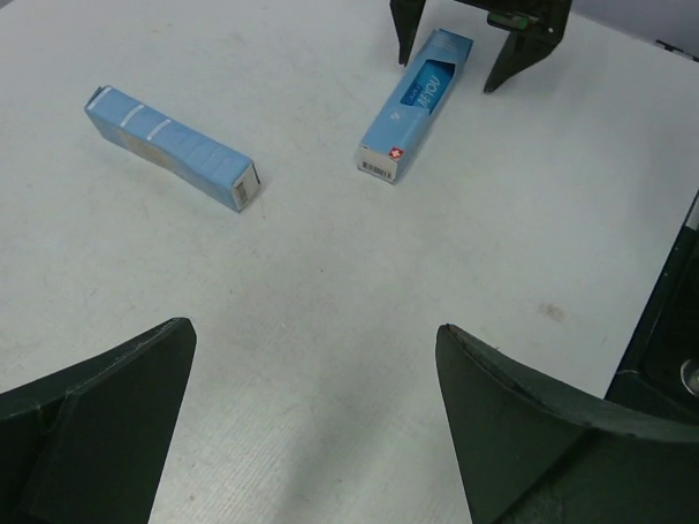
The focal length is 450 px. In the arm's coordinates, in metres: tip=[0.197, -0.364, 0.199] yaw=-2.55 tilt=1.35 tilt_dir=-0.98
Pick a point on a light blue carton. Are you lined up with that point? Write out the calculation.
Light blue carton: at (390, 143)
Where the gripper would land if lowered vertically: (323, 424)
Offset right in the picture ≈ 0.052 m
Offset up in the picture ≈ 0.213 m
Picture right, in the arm's axes = (cos(yaw), sin(yaw)) = (cos(-2.55), sin(-2.55)) = (-0.830, -0.558)
Picture up, in the arm's axes = (-sin(yaw), cos(yaw)) = (0.558, -0.830)
Move = offset right × picture right + offset up × picture up = 0.052 × (-0.830, -0.558) + 0.213 × (0.558, -0.830) = (0.076, -0.206) m
Goal = tip + move = (0.197, -0.364) + (0.076, -0.206) = (0.273, -0.570) m
Length of the move = √(0.076² + (-0.206)²) = 0.220 m
Lined up (within 0.02 m)? 0.220 ≥ 0.02, so no
